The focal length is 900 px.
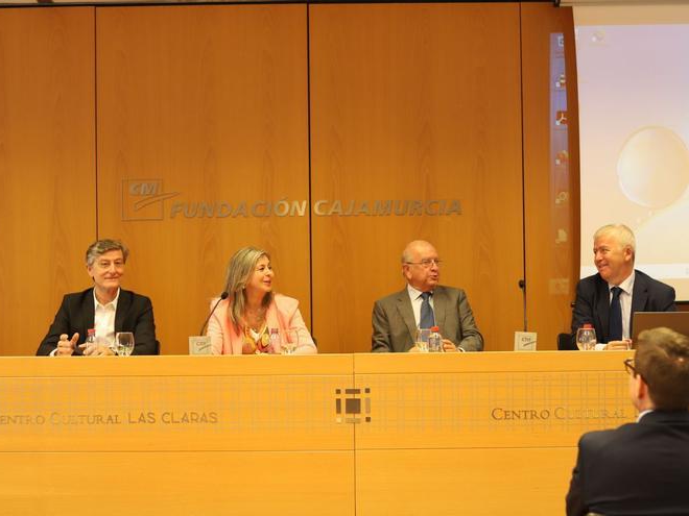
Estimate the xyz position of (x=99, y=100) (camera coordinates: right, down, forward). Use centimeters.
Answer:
(-149, -96, 547)

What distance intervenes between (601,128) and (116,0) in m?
3.01

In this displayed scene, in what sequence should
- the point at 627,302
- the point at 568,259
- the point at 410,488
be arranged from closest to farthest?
the point at 410,488, the point at 627,302, the point at 568,259

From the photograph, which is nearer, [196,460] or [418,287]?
[196,460]

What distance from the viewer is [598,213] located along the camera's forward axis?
5.24m

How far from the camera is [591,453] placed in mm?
2155

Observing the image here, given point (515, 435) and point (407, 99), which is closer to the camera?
point (515, 435)

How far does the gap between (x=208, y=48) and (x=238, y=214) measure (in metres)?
1.03

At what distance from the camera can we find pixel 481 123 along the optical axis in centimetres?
545

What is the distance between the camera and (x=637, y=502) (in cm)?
210

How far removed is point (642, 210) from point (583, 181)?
1.25 feet

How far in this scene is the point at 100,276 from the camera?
4.50 meters

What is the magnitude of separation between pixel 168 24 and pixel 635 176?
9.65 feet

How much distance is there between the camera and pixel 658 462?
2.09 m

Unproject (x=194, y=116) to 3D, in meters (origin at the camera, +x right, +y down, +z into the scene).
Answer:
(-0.91, -0.86, 5.47)

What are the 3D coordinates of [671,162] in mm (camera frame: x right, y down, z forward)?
(1909, -560, 5234)

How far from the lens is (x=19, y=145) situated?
5493 millimetres

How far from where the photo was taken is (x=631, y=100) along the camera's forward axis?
5.26 m

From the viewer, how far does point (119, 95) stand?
547 centimetres

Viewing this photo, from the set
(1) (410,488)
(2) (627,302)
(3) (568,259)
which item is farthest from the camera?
(3) (568,259)

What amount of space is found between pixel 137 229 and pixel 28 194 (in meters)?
0.70

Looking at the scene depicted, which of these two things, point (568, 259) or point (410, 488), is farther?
point (568, 259)

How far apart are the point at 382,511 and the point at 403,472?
171mm
